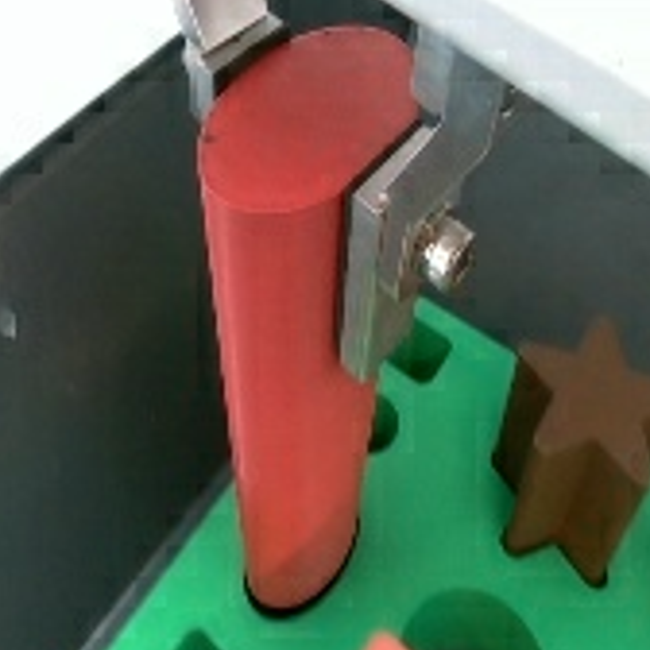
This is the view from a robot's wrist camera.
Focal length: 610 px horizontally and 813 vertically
Distance of pixel [493, 319] relative to pixel [415, 214]? Measure in cm. Roughly is fine.
About 23 cm.
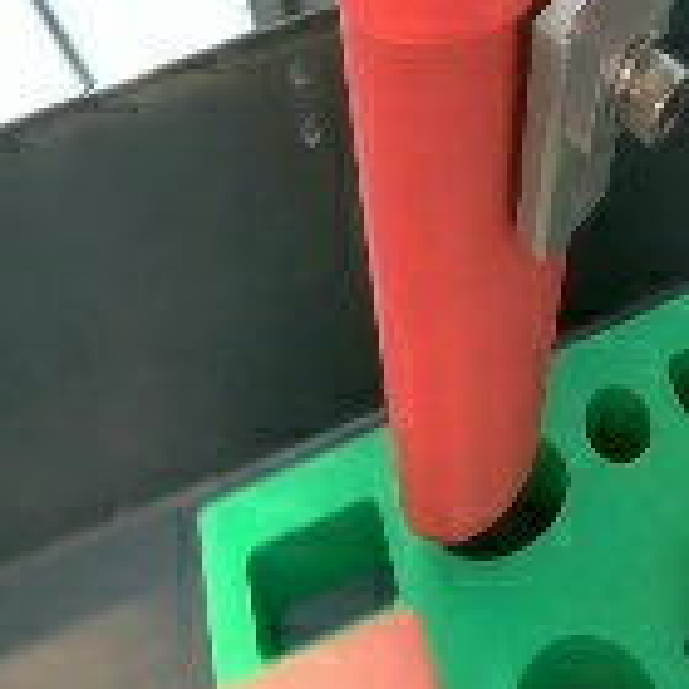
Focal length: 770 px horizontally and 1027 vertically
Distance of pixel [450, 105] relative to pixel [7, 322]? Measure in cm. Roughly is fine.
About 25 cm.
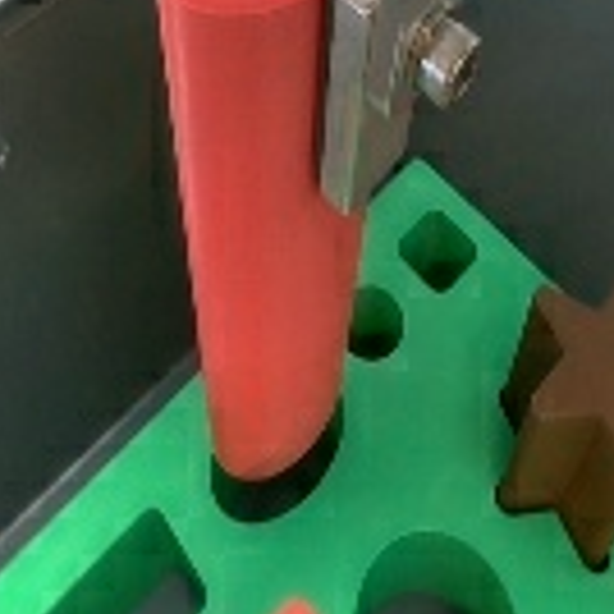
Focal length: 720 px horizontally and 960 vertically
Distance of pixel [341, 552] relative to pixel [538, 497]? Measure in cm. Roughly is fine.
About 7 cm.
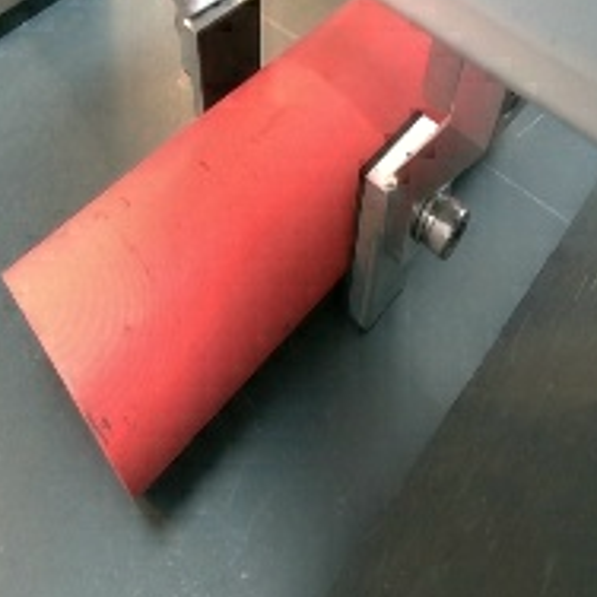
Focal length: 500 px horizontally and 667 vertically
Distance of pixel [493, 261] relative to pixel [141, 122]? Measure in cm. Roughly is fine.
About 12 cm.
